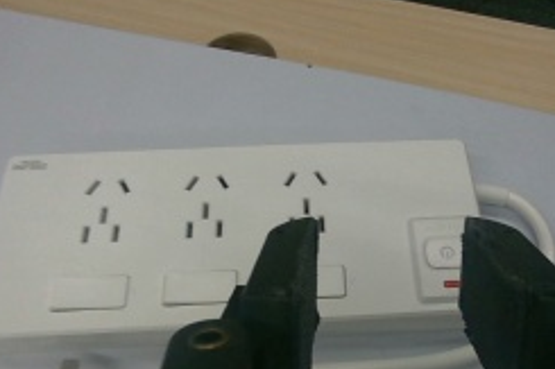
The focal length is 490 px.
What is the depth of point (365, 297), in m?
0.200
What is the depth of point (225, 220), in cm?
21.4
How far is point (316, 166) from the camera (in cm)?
22.8
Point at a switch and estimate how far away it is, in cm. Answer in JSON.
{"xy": [98, 290], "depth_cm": 19.8}
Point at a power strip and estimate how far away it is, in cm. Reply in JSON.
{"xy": [127, 232], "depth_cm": 21.0}
